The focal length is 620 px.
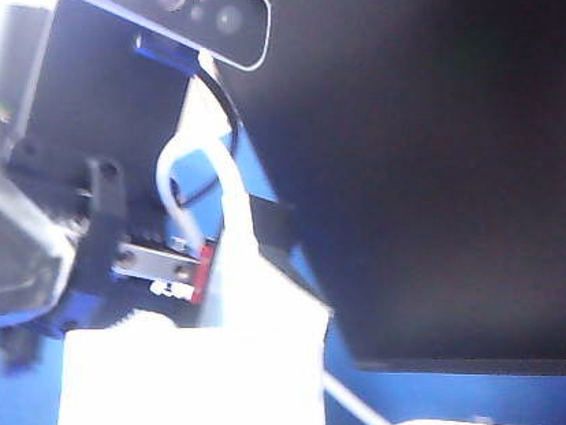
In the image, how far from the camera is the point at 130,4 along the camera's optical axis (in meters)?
0.18

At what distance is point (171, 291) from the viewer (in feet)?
0.68

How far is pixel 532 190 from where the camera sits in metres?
0.37

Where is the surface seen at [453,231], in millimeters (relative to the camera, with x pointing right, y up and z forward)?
(113, -13, 421)

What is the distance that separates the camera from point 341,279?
0.51 meters

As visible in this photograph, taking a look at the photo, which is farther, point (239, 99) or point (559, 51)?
point (239, 99)

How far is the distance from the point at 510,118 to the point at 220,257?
0.748 feet

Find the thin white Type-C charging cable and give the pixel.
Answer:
[234,187]

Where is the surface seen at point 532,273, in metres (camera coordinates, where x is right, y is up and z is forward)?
(0.154, -0.038, 0.395)

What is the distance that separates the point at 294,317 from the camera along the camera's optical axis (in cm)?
14.1

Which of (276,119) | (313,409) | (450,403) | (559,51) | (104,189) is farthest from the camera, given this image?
(450,403)

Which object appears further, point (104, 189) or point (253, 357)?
point (104, 189)

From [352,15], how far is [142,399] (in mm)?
348

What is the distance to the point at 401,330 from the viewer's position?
1.613 ft

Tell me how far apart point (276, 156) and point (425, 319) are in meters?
0.17

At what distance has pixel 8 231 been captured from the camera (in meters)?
0.12

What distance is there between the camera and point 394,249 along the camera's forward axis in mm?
463

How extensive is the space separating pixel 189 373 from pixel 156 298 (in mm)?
113
